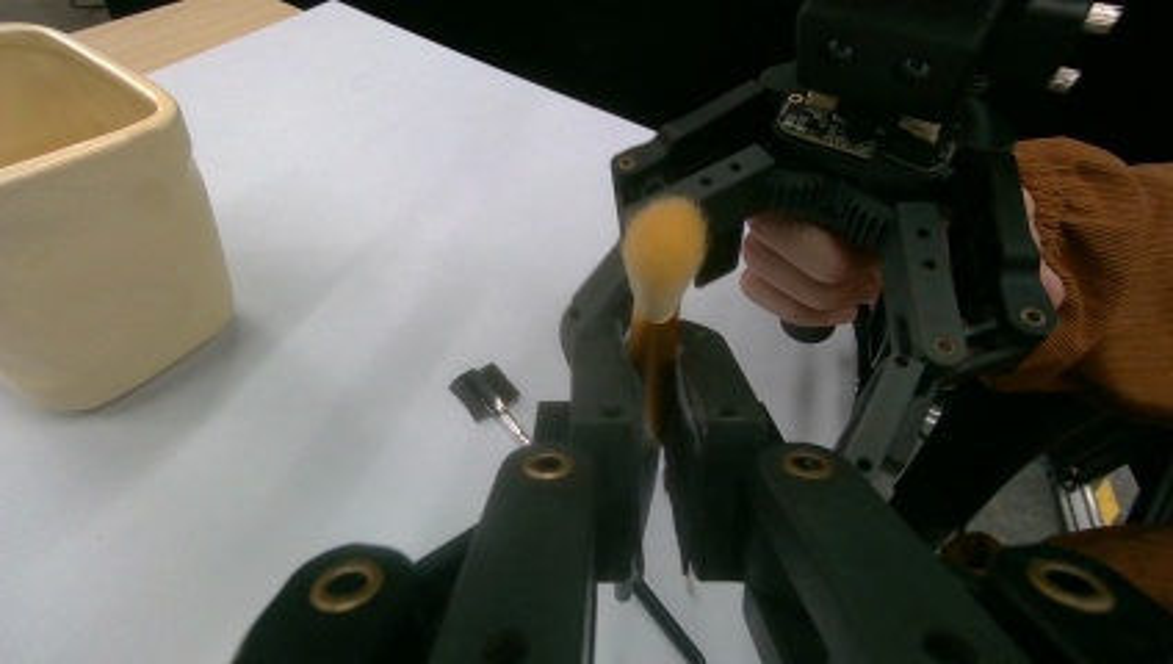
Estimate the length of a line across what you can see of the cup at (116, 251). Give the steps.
Physical span ≈ 12.3 cm
Edges: (116, 67), (116, 397)
Span in pixels = 397 − 67 = 330 px
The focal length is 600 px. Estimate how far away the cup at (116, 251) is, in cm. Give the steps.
Depth = focal length × physical span ÷ span in pixels = 600 × 12.3 ÷ 330 = 22.4 cm
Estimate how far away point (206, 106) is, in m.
0.38
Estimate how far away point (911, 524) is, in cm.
51.9
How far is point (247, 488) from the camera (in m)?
0.23
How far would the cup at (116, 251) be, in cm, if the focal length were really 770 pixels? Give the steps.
Depth = focal length × physical span ÷ span in pixels = 770 × 12.3 ÷ 330 = 28.7 cm
